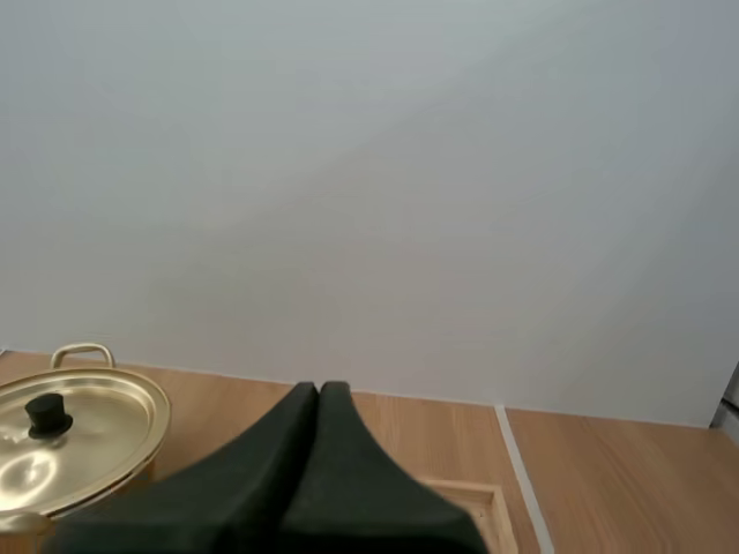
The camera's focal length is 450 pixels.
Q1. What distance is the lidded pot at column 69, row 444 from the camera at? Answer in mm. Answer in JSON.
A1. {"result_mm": 324}

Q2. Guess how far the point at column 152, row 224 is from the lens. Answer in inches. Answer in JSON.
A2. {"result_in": 19.1}

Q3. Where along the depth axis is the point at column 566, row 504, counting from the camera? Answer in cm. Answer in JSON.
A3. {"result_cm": 41.0}

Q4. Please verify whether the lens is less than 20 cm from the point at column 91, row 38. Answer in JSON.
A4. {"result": false}

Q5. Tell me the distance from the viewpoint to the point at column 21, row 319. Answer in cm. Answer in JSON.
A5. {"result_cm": 54.0}

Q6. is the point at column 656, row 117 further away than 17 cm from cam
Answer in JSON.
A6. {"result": true}

